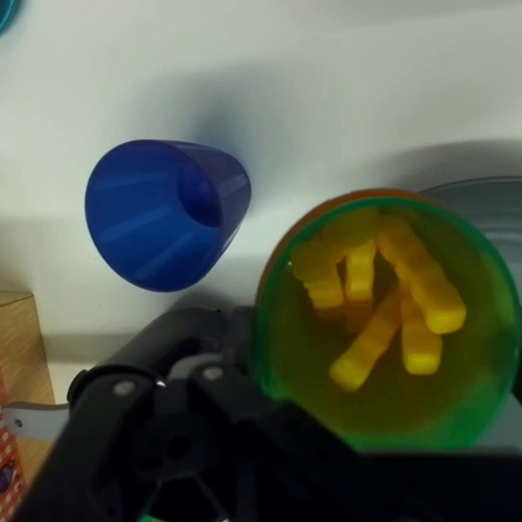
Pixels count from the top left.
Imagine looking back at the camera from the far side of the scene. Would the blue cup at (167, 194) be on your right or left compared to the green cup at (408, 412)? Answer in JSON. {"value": "right"}
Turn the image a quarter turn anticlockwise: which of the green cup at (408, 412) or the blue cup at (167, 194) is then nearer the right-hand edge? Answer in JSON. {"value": "the green cup"}
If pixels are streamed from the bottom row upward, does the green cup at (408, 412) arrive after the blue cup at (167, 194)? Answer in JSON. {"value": "no"}
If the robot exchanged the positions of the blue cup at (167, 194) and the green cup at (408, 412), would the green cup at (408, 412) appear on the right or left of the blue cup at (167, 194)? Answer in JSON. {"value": "left"}
